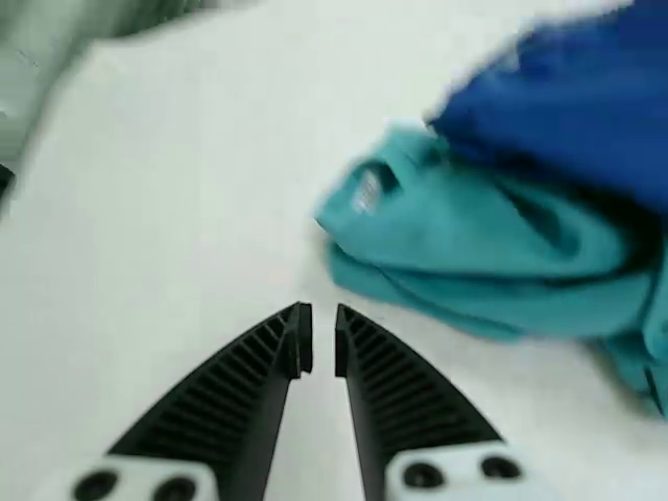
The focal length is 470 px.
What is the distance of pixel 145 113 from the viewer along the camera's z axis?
0.463 metres

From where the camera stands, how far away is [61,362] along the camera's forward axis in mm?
327

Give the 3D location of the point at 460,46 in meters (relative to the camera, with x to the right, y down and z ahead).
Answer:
(0.090, -0.145, 0.334)

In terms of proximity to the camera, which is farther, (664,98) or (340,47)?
(340,47)

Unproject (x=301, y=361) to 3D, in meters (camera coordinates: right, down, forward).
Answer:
(-0.009, 0.030, 0.128)

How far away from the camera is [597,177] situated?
16.9cm

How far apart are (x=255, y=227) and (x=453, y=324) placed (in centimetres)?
15.4

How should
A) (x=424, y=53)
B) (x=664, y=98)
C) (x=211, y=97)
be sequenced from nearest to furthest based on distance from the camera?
(x=664, y=98), (x=424, y=53), (x=211, y=97)

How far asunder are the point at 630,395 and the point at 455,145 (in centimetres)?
12.7

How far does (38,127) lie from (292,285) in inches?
18.05

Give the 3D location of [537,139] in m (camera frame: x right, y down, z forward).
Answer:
(0.077, -0.043, 0.180)

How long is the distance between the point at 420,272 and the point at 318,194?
110mm

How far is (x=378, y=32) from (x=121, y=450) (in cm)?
37.2

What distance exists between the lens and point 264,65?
422mm

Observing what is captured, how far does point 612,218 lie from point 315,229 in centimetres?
16.9

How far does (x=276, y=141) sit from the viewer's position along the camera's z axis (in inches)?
14.22

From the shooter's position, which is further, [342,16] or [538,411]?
[342,16]

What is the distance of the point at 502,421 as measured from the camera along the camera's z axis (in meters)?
0.204

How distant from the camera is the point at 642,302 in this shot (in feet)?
0.549

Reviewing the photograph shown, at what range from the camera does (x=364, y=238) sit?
22.8cm

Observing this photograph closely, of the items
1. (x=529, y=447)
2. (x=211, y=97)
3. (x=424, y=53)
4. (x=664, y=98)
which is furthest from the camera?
(x=211, y=97)

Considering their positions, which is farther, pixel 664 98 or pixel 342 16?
pixel 342 16

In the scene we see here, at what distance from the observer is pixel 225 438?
85 millimetres
